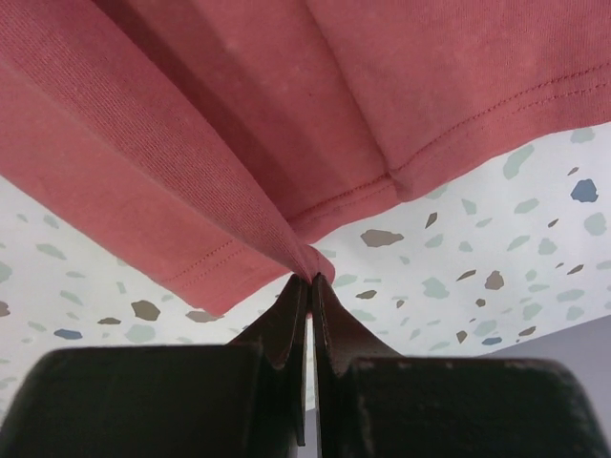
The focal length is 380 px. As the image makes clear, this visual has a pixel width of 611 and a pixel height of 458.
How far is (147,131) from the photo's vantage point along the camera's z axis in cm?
10.9

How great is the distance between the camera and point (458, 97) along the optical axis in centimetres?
13.8

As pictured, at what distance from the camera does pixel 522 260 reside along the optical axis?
8.65 inches

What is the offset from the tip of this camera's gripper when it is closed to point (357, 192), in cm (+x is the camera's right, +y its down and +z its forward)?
(2.1, -3.7, 1.5)

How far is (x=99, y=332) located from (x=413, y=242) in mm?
201

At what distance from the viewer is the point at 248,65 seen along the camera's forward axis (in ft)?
0.416

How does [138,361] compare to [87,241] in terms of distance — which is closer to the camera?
[138,361]

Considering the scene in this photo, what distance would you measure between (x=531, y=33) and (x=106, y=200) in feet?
0.564

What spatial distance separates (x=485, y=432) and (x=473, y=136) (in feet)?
0.457

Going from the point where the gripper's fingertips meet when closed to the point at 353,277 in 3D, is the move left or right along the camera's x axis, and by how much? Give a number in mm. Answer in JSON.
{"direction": "right", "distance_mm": 25}

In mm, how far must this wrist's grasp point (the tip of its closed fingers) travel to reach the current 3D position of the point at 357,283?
79

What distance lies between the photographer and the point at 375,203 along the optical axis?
169 mm

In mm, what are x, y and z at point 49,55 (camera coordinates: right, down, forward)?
(-70, -48, 99)

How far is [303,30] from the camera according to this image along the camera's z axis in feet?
0.396

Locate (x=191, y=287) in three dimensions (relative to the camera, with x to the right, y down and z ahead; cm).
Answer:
(-6.0, 2.6, 18.6)

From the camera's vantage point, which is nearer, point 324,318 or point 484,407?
point 484,407

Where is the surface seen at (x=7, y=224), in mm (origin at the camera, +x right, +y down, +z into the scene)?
(-140, -5, 169)

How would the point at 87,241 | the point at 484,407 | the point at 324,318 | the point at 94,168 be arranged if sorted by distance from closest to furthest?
the point at 484,407 < the point at 324,318 < the point at 94,168 < the point at 87,241

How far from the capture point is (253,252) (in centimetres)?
17.8

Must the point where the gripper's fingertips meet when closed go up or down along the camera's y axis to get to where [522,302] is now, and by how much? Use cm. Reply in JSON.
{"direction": "down", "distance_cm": 2.8}

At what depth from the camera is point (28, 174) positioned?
0.144 metres

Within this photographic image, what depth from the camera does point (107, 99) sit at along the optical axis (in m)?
0.105

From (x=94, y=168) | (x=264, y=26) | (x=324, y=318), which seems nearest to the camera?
(x=324, y=318)

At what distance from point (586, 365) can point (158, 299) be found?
1.076 feet

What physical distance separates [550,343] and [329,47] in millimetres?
314

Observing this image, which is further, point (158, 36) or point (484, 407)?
point (158, 36)

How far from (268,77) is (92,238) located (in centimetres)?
10.6
